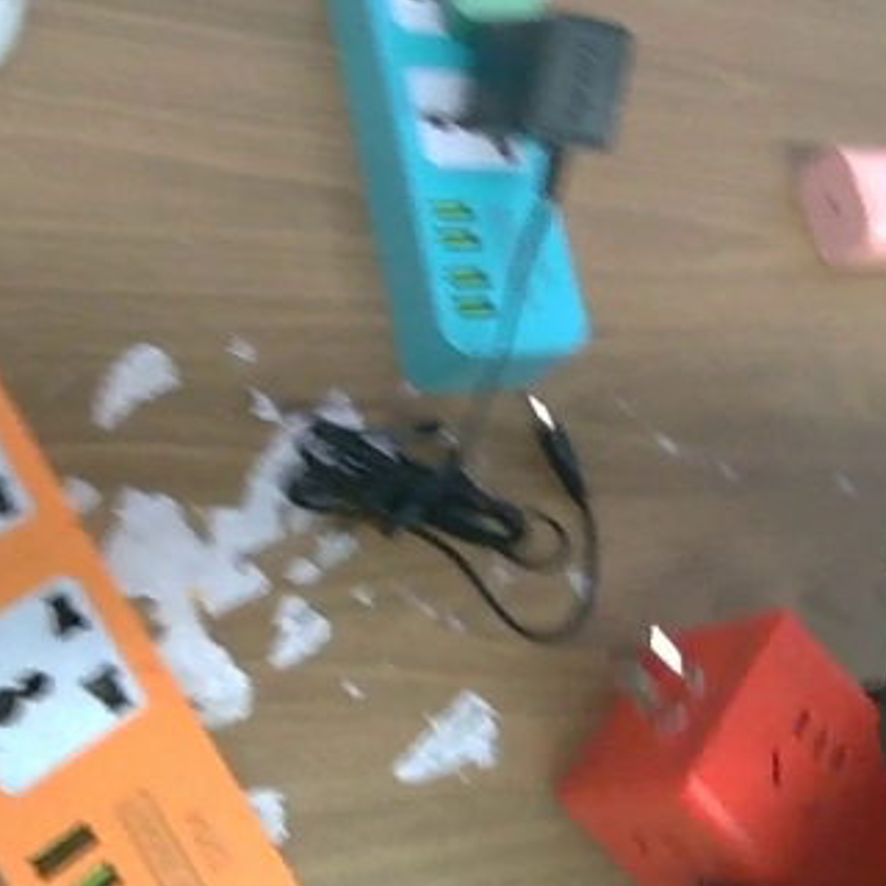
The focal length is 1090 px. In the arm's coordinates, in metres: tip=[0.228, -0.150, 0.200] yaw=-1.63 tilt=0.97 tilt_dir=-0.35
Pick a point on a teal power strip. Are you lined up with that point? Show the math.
Teal power strip: at (452, 192)
Where the gripper would land, going straight down: (103, 780)
Gap right in the image ≈ 0.085 m
Gap up in the image ≈ 0.162 m
Image right, in the arm's axes = (cos(yaw), sin(yaw)) = (cos(-1.63), sin(-1.63)) = (-0.059, -0.998)
Image up, in the arm's axes = (-sin(yaw), cos(yaw)) = (0.998, -0.059)
Move = gap right · image right + gap up · image up = 0.085 · (-0.059, -0.998) + 0.162 · (0.998, -0.059) = (0.157, -0.094) m
Goal = tip + move = (0.228, -0.150) + (0.157, -0.094) = (0.385, -0.244) m
Distance to move = √(0.157² + (-0.094)²) = 0.183 m
Lined up (within 0.02 m)? 0.183 ≥ 0.02, so no
